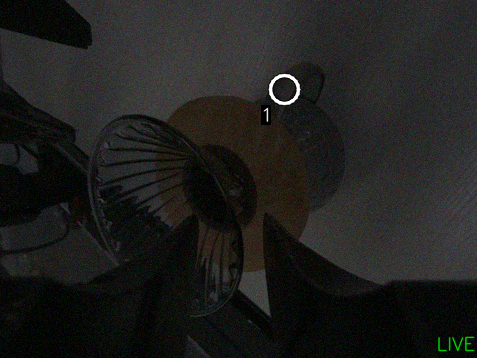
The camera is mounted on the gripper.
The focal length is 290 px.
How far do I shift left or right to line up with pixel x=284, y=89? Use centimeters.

Right by 3.2 cm

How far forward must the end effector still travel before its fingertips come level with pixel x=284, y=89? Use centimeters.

7.7 cm

